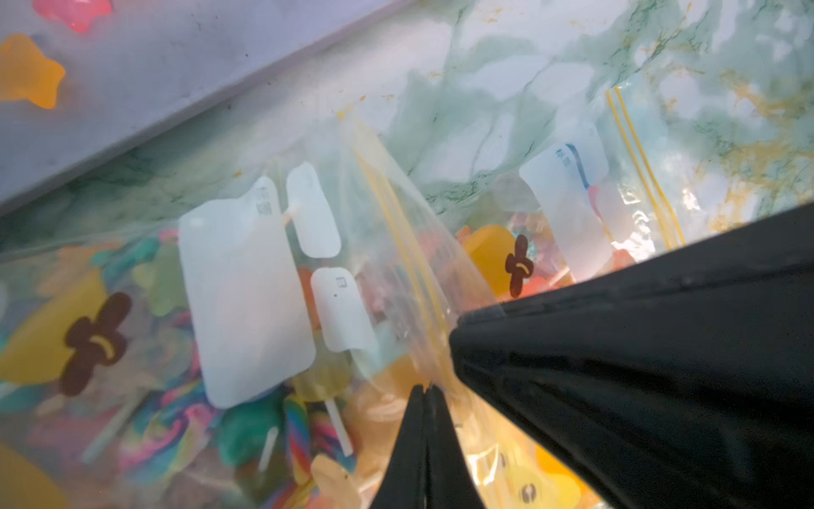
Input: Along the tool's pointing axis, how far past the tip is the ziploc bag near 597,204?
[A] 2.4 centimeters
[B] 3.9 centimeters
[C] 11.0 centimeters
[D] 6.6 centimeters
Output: D
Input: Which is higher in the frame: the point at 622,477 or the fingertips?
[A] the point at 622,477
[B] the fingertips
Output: B
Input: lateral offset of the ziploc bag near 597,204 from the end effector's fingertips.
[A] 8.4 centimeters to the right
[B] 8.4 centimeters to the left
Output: A
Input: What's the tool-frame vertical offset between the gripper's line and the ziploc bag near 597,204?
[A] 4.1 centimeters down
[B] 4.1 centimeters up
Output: B
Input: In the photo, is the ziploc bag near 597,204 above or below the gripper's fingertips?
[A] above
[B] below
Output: A
